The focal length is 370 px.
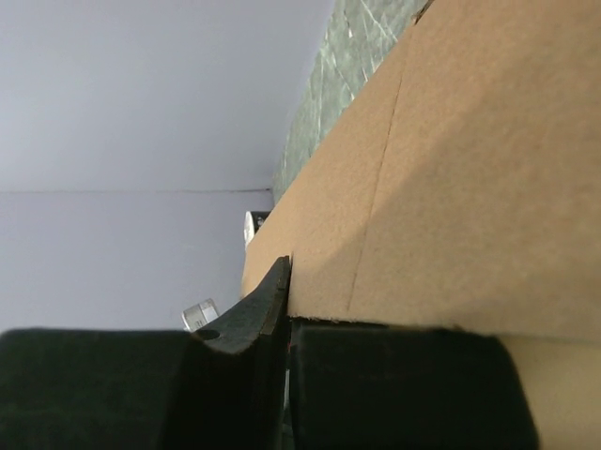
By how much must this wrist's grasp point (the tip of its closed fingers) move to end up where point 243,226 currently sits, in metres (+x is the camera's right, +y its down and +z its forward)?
(-0.156, -0.010, 0.789)

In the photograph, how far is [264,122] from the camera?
2.633ft

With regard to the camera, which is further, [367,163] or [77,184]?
[77,184]

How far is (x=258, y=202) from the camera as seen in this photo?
38.83 inches

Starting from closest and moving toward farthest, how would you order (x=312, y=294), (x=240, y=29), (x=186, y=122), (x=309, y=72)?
(x=312, y=294), (x=240, y=29), (x=309, y=72), (x=186, y=122)

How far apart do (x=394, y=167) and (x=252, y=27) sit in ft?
2.010

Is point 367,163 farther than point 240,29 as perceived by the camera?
No

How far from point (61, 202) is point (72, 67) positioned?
0.371 meters

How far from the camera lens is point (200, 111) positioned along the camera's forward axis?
2.432 feet

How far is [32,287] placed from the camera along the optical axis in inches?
29.43

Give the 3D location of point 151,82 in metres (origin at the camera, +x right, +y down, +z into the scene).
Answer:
(-0.280, -0.254, 0.660)

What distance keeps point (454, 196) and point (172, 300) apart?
2.710 feet

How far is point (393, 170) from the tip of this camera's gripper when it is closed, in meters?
0.073

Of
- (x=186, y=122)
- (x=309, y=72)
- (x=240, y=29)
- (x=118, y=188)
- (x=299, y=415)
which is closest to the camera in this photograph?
(x=299, y=415)

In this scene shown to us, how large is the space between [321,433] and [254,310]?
0.065 m

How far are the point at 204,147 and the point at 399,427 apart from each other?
33.97 inches

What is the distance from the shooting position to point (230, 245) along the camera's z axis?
905 mm

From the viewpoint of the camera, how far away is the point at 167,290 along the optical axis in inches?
32.04

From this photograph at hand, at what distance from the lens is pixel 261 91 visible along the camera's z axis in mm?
727

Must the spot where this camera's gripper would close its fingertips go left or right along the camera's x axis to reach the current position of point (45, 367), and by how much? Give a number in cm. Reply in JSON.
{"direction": "left", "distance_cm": 1.8}

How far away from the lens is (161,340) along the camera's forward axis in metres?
0.033

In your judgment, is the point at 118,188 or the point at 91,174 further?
the point at 118,188

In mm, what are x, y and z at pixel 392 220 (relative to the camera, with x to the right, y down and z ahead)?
(19, -1, 82)

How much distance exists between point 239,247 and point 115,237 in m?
0.284

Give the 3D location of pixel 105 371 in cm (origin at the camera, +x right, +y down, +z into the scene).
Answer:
(-1.7, 1.3, 3.2)

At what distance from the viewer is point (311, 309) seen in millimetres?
93

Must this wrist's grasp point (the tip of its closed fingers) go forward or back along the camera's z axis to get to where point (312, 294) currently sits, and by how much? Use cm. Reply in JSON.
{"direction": "back", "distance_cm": 4.7}
